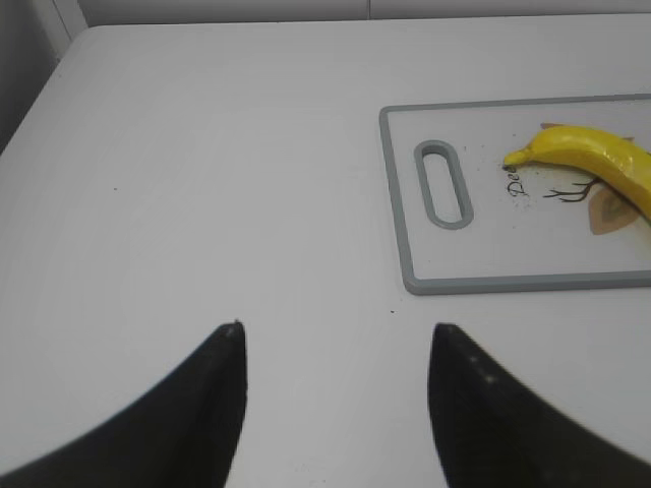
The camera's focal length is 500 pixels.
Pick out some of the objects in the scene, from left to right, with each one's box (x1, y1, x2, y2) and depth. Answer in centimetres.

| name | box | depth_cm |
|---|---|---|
| white cutting board | [380, 98, 651, 290] | 41.9 |
| yellow banana | [505, 126, 651, 219] | 42.3 |

